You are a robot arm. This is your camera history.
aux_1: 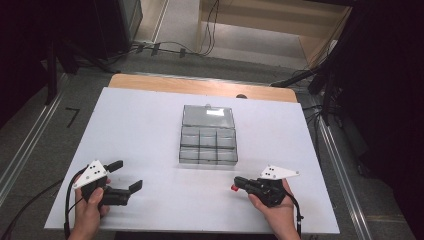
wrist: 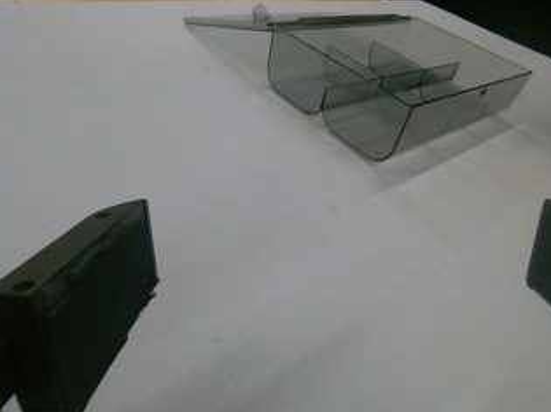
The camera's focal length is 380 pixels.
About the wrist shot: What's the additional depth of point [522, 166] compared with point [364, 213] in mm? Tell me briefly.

Close to 68 mm.

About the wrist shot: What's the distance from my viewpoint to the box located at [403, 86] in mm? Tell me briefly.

Its depth is about 304 mm.

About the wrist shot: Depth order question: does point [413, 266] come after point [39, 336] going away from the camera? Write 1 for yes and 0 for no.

1

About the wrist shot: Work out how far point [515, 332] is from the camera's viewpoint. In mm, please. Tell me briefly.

I'd say 159 mm.

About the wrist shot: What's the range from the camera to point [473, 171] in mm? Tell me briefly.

Approximately 251 mm.

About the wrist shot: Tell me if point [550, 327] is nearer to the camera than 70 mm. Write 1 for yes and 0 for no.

0

